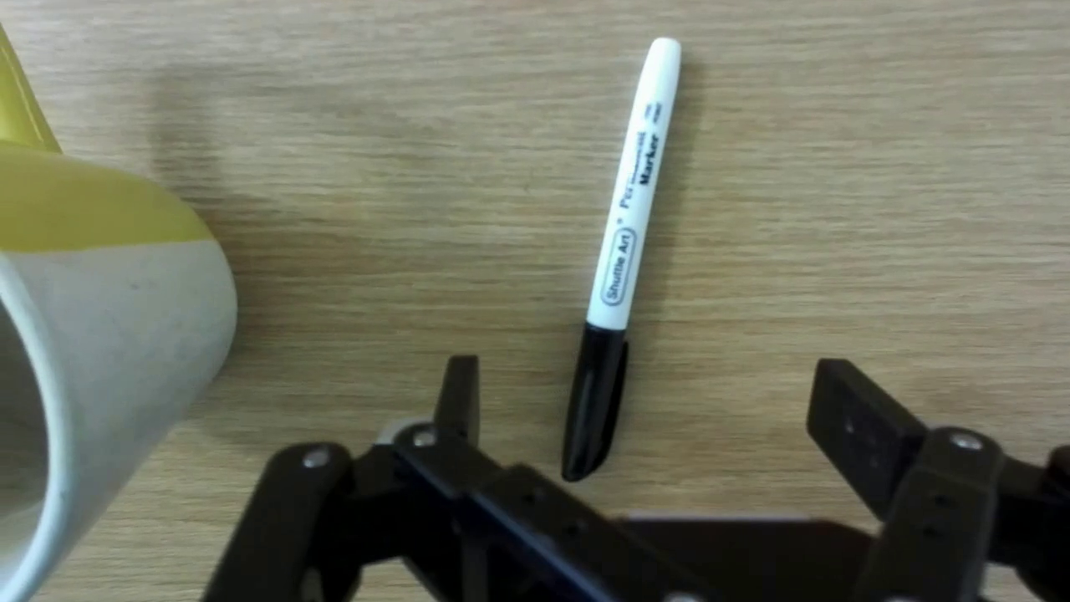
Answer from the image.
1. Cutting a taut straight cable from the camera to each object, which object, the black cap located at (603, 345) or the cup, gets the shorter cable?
The cup
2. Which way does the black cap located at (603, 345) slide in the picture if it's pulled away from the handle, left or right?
Right
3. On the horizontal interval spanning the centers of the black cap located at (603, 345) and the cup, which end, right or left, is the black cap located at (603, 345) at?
Right
